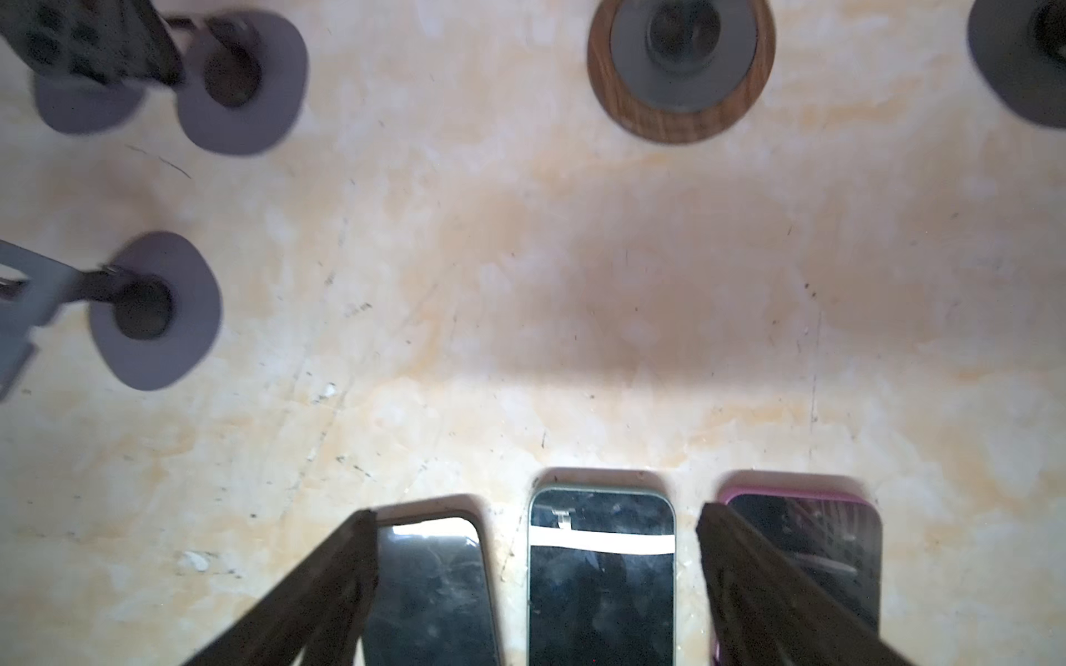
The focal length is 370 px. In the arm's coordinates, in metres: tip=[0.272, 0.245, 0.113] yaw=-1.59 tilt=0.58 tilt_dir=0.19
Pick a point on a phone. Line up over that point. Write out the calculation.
Phone: at (601, 533)
Going straight down, the gripper lands at: (561, 448)
Offset right in the image ≈ 0.020 m
Offset up in the image ≈ -0.037 m
Image right, in the arm's axes = (cos(yaw), sin(yaw)) = (cos(-1.59), sin(-1.59)) = (-0.019, -1.000)
Image up, in the arm's axes = (-sin(yaw), cos(yaw)) = (1.000, -0.019)
Move = offset right × image right + offset up × image up = 0.020 × (-0.019, -1.000) + (-0.037) × (1.000, -0.019) = (-0.037, -0.019) m
Goal = tip + move = (0.272, 0.245) + (-0.037, -0.019) = (0.235, 0.226) m
Length of the move = √((-0.037)² + (-0.019)²) = 0.042 m
Lined up before moving (within 0.02 m)? 0.042 ≥ 0.02, so no
